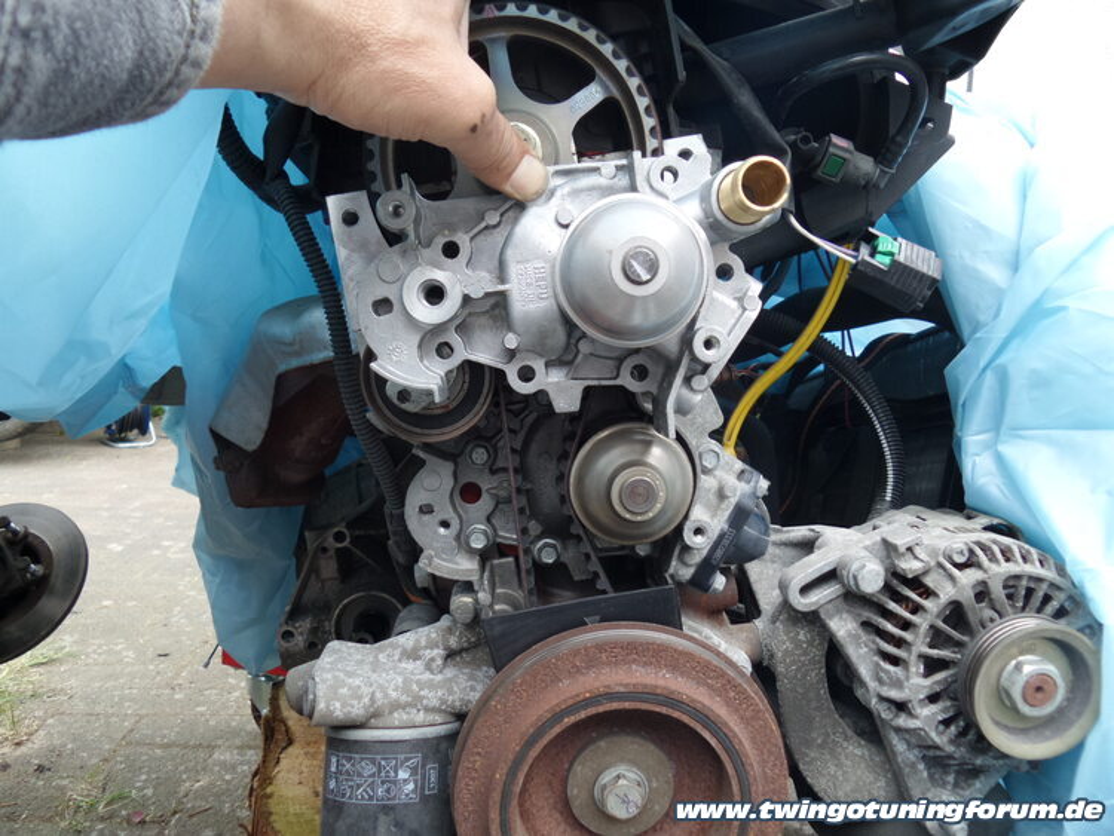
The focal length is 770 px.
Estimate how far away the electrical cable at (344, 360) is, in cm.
45.0
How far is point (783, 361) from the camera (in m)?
0.39
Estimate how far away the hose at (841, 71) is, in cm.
48.0
